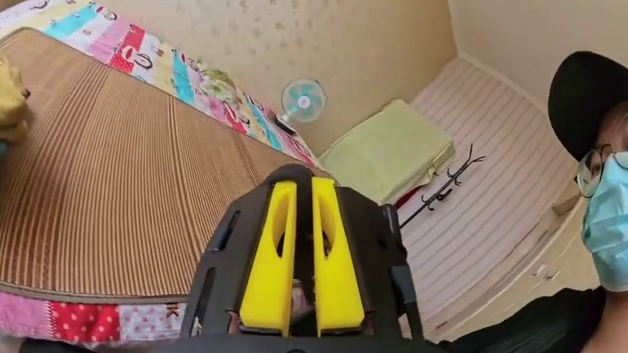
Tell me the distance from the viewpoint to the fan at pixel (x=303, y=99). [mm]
1865 millimeters from the camera.

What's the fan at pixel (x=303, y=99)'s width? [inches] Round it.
About 15 inches across.

